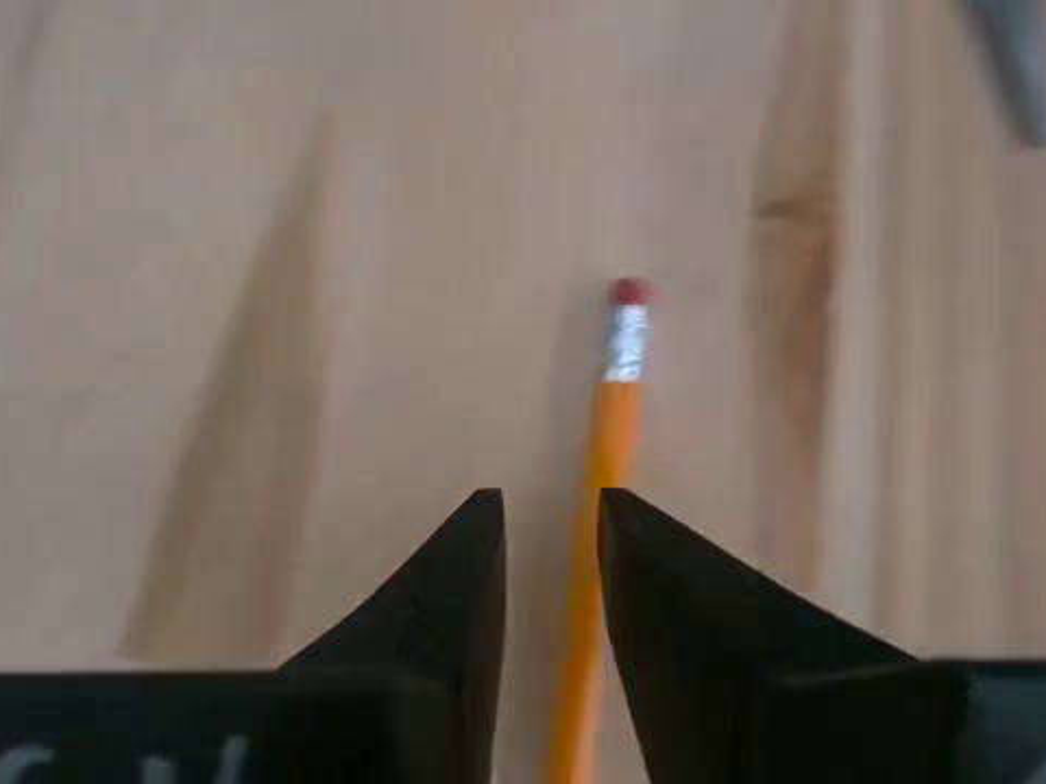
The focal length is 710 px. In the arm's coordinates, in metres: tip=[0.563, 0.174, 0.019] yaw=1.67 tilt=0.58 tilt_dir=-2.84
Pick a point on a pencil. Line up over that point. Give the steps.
Pencil: at (611, 414)
Going straight down, the gripper lands at: (564, 517)
Offset right in the image ≈ 0.008 m
Offset up in the image ≈ 0.016 m
Image right, in the arm's axes = (cos(yaw), sin(yaw)) = (cos(1.67), sin(1.67)) = (-0.099, 0.995)
Image up, in the arm's axes = (-sin(yaw), cos(yaw)) = (-0.995, -0.099)
Move = offset right × image right + offset up × image up = 0.008 × (-0.099, 0.995) + 0.016 × (-0.995, -0.099) = (-0.017, 0.006) m
New position = tip + move = (0.563, 0.174) + (-0.017, 0.006) = (0.546, 0.180) m
Length of the move = √((-0.017)² + 0.006²) = 0.018 m
Lined up already (within 0.02 m)? 0.018 < 0.02, so yes
